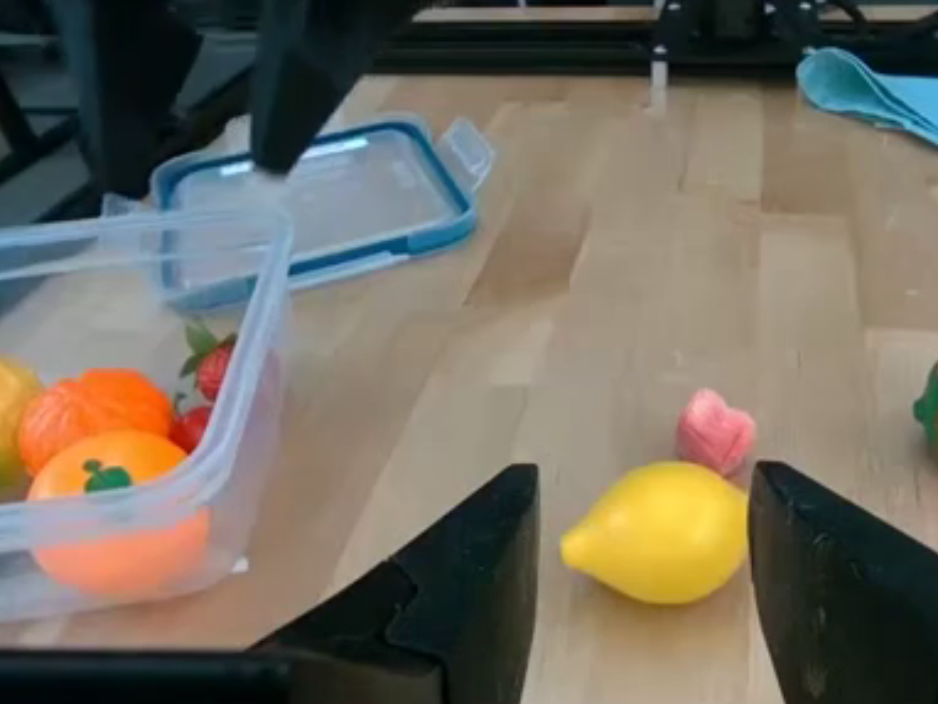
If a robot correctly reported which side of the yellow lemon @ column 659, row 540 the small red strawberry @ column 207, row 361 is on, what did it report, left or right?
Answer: left
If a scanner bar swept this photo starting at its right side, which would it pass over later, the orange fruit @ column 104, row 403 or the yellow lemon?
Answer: the orange fruit
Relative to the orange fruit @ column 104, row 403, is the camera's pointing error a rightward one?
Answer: yes
